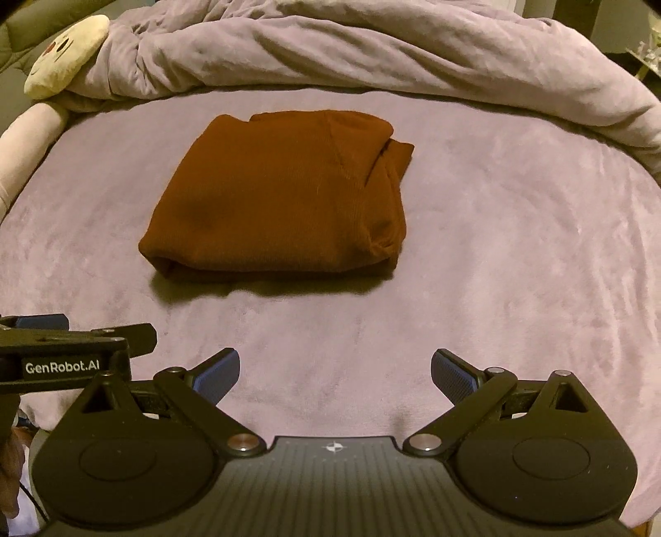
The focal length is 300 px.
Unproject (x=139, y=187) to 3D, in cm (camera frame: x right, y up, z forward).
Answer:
(-26.1, 12.1, 34.1)

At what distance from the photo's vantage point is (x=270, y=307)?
241mm

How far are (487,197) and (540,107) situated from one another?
0.301 meters

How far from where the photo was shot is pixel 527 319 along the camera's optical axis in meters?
0.233

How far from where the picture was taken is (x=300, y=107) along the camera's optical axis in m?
0.418

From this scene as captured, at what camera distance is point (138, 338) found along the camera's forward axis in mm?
125

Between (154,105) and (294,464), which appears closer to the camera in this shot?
(294,464)

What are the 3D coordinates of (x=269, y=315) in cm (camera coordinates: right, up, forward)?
(-5.1, -3.0, 23.7)

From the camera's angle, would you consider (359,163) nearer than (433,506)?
No

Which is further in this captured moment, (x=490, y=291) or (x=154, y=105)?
(x=154, y=105)

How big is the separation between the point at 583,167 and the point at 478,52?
250mm

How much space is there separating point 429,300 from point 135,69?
71.0 centimetres

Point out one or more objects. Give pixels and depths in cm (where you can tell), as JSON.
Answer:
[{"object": "rumpled duvet", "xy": [392, 54], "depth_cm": 39.5}, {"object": "folded garment", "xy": [277, 194], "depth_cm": 23.4}, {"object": "cream plush toy", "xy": [66, 54]}, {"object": "mauve plush blanket", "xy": [516, 248], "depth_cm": 26.9}]

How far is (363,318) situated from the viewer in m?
0.234

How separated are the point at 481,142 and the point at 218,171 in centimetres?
33.9

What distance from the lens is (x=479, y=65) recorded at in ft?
1.184

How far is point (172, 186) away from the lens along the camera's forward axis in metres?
0.249

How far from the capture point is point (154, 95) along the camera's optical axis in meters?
0.481
